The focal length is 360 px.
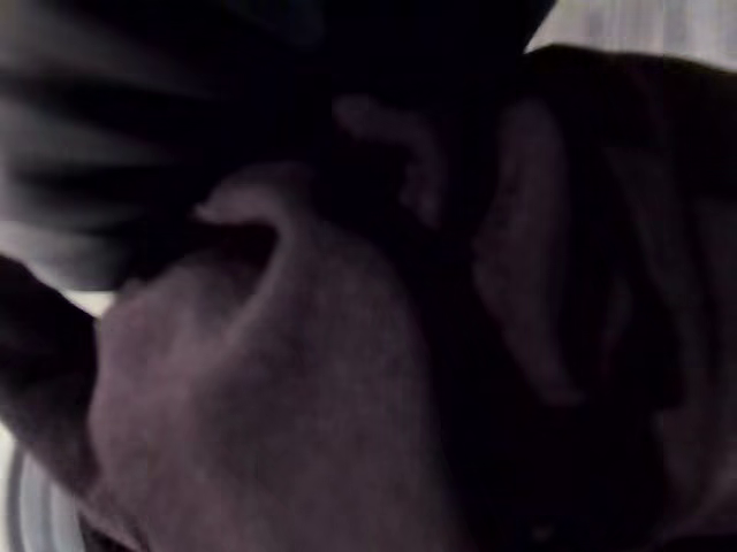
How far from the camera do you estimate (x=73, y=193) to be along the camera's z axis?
0.061 meters

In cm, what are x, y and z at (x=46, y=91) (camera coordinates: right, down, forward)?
(-4.3, -2.8, 4.9)

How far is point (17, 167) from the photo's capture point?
5.5cm

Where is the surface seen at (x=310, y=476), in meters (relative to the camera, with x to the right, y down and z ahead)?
(-0.009, 0.031, 0.062)

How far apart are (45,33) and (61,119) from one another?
0.038ft

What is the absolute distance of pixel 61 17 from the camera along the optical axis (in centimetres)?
4.3

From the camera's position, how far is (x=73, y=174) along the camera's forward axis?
58mm

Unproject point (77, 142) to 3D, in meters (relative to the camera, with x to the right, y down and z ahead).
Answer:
(-0.043, -0.024, 0.055)

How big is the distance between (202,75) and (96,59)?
0.045ft

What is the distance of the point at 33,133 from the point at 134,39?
2.1 centimetres

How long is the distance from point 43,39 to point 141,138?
1.6 cm

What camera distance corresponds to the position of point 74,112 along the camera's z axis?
0.170 ft

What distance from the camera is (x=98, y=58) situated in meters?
0.048

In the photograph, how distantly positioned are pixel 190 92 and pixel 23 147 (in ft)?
0.084

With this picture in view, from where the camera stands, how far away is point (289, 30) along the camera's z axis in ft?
0.195

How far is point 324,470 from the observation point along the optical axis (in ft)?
0.205

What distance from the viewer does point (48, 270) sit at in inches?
2.83
